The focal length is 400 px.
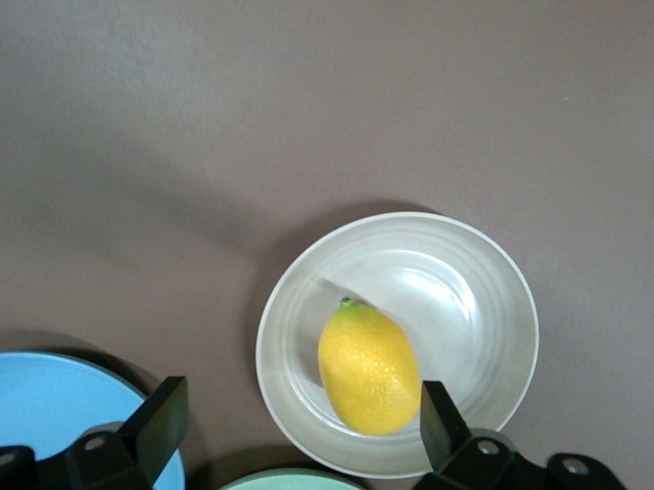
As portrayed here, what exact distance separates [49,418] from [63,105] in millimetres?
217

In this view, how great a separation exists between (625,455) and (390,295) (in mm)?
256

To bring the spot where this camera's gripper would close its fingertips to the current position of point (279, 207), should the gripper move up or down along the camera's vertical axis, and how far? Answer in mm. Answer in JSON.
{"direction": "up", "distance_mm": 91}

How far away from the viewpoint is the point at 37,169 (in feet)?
0.836

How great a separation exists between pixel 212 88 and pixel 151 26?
50 millimetres

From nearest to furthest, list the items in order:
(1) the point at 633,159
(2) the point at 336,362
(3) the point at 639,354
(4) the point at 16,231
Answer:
(2) the point at 336,362
(4) the point at 16,231
(1) the point at 633,159
(3) the point at 639,354

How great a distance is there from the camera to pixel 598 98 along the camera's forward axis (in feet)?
0.897

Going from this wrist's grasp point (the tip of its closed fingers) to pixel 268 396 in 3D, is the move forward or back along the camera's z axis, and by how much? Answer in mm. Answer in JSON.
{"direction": "forward", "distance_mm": 105}

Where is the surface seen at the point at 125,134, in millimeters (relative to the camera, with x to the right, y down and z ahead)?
(-133, -75, 255)

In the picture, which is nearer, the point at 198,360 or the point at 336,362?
the point at 336,362

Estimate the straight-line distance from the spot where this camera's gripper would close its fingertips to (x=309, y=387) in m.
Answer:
0.130

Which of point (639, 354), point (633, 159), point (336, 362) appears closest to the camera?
point (336, 362)

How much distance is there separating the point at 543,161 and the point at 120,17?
0.964 ft

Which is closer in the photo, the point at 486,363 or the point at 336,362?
the point at 336,362

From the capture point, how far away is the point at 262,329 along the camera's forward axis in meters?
0.257

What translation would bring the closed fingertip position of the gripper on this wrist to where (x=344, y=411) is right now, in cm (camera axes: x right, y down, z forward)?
(1.9, 3.8, 7.8)

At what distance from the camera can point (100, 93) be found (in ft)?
0.816

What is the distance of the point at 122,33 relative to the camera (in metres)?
0.243

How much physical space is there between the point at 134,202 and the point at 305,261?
4.78 inches

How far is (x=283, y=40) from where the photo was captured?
0.251 m

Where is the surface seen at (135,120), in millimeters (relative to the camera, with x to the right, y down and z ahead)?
(-126, -83, 254)

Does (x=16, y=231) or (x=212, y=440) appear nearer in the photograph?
(x=16, y=231)

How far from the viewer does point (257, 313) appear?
285 mm

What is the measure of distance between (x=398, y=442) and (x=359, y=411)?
8.7 cm

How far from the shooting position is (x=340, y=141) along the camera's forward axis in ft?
0.872

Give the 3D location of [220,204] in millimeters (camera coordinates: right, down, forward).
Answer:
(-74, -30, 268)

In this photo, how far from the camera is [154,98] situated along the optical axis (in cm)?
25.2
